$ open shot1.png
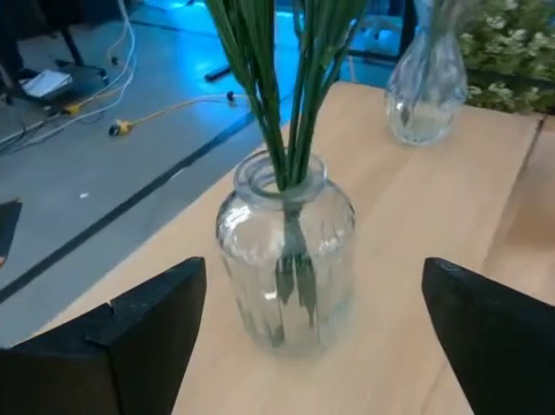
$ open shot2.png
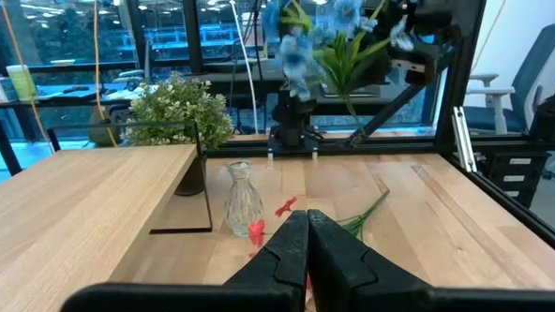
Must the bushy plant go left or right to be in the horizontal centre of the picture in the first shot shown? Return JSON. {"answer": "left"}
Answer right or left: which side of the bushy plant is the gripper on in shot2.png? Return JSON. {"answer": "right"}
